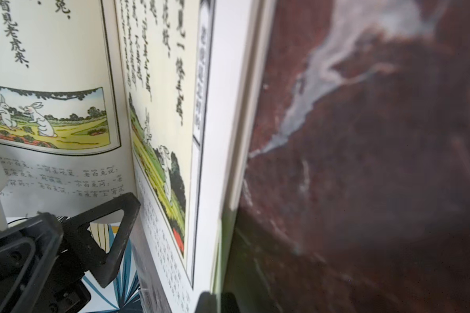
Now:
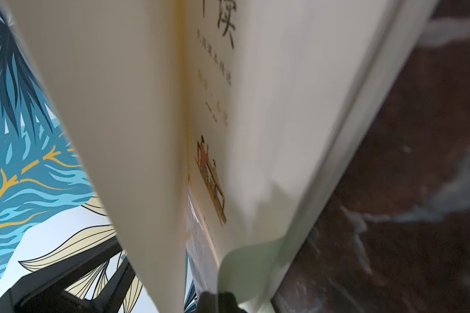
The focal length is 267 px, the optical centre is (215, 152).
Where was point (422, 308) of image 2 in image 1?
[281, 223]
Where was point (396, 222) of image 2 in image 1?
[264, 153]
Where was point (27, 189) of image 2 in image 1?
out of view
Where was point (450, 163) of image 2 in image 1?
[288, 91]
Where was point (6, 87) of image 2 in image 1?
out of view
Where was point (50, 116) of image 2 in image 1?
out of view
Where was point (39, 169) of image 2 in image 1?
out of view
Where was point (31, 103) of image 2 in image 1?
out of view
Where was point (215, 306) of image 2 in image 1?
on the gripper
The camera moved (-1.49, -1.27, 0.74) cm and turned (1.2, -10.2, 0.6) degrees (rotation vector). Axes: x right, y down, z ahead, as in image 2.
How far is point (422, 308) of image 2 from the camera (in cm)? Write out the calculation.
Match in image 1: (281, 223)
Lens distortion: small, but non-square pixels can throw off triangulation
Estimated depth ≈ 5.6 cm
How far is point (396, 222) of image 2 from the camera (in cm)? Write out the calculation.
Match in image 1: (264, 153)
Lens distortion: small, but non-square pixels can throw off triangulation
Estimated depth ≈ 5.8 cm
